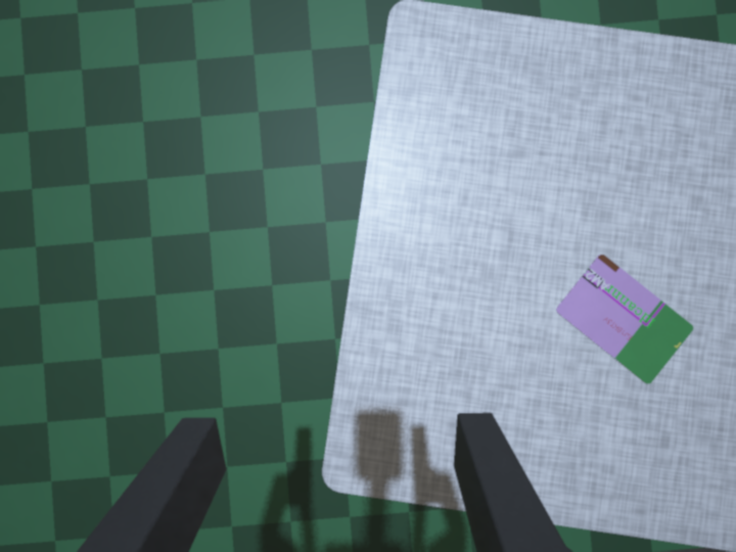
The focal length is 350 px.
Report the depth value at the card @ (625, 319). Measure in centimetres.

About 25.2 cm.

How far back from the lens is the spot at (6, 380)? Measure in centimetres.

I'd say 25.5 cm.

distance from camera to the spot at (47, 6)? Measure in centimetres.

26.0 cm from the camera.

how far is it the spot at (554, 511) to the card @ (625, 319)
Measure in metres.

It comes to 0.147 m.

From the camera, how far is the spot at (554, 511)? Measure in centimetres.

That's 25.1 cm.

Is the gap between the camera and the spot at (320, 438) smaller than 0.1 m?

no

